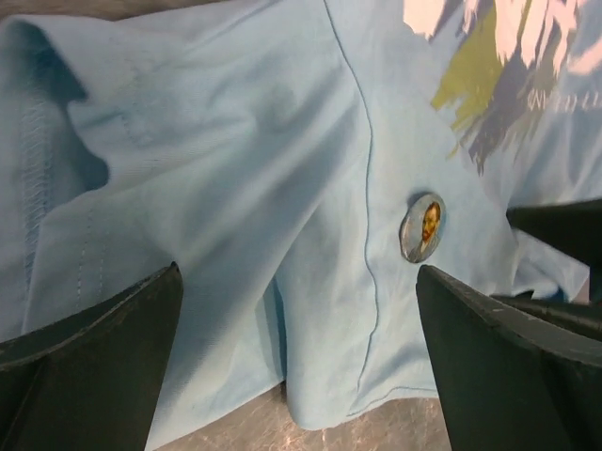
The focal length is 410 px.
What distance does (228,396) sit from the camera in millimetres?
172

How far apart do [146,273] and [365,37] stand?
149 millimetres

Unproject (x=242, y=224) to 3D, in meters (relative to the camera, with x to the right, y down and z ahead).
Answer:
(-0.024, -0.001, 0.164)

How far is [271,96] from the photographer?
0.168 metres

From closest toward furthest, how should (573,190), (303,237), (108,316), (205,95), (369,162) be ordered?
1. (108,316)
2. (205,95)
3. (303,237)
4. (369,162)
5. (573,190)

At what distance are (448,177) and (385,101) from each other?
0.077m

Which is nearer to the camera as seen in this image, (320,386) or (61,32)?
(61,32)

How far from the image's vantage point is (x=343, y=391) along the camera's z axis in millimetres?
206

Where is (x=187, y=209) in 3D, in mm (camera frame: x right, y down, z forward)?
(-42, -6, 151)

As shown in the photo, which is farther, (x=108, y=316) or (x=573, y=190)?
(x=573, y=190)

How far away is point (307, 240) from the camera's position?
0.182m

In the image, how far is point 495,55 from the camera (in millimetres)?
279

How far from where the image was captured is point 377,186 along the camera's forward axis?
21.1cm

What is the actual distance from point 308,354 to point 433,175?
13.2 centimetres

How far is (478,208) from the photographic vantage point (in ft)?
0.942

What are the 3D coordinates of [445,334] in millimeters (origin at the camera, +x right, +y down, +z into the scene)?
(43, 32, 119)

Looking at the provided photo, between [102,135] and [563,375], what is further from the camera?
[102,135]

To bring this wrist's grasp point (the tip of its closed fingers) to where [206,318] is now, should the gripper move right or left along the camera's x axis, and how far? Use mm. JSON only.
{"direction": "left", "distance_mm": 36}

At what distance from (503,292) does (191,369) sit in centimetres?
26.4

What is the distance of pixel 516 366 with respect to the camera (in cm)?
8.0

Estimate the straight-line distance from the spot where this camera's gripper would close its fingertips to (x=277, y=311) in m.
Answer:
0.040

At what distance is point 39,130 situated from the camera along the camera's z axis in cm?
11.9

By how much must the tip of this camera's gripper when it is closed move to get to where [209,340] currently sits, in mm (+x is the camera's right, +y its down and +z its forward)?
(-35, 26, 10)

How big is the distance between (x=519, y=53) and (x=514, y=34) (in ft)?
0.049

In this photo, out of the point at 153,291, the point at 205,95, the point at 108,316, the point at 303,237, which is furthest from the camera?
the point at 303,237

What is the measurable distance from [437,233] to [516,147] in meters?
0.124

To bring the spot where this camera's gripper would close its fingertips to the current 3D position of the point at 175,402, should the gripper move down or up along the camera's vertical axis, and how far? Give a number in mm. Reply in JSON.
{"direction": "down", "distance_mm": 49}
